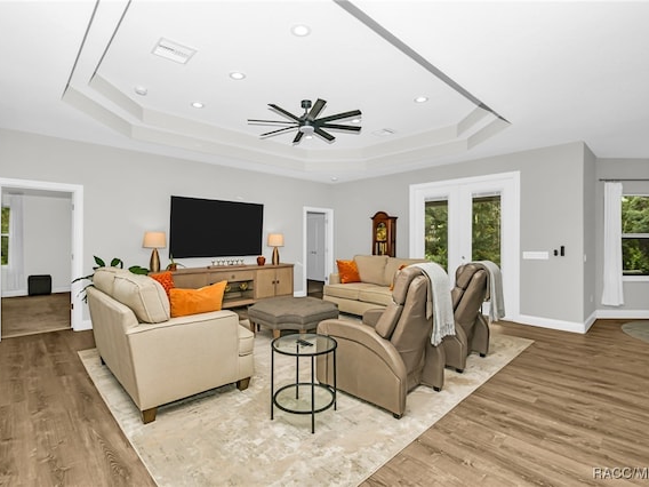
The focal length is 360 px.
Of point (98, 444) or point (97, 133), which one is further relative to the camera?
point (97, 133)

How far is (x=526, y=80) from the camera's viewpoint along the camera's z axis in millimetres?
3204

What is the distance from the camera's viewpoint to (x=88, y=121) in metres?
4.08

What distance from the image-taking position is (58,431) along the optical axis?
233 cm

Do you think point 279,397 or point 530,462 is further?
point 279,397

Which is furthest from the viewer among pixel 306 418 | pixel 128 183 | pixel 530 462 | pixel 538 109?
pixel 128 183

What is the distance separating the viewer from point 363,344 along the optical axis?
2694mm

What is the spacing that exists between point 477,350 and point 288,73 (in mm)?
3596

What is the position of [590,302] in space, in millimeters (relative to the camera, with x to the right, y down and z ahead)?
(4025, 894, 5555)

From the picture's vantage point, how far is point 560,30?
8.02 feet

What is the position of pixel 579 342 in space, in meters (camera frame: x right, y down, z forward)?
(3.24, 1.26, 4.65)

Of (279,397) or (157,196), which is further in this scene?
(157,196)

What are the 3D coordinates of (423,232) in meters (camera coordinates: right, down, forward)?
(1.89, -0.21, 6.90)

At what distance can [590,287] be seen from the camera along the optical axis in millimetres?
5583

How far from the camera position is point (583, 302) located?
5.07 meters

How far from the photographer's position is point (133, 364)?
2.36 meters

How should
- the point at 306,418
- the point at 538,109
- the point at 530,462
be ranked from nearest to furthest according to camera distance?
1. the point at 530,462
2. the point at 306,418
3. the point at 538,109

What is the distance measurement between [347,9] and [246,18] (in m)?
0.78

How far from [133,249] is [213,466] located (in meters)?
4.26

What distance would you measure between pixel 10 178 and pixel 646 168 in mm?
9411

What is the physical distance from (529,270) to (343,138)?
11.9 feet

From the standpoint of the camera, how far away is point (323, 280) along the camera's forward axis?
998 centimetres

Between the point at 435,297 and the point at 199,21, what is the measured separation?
276 centimetres
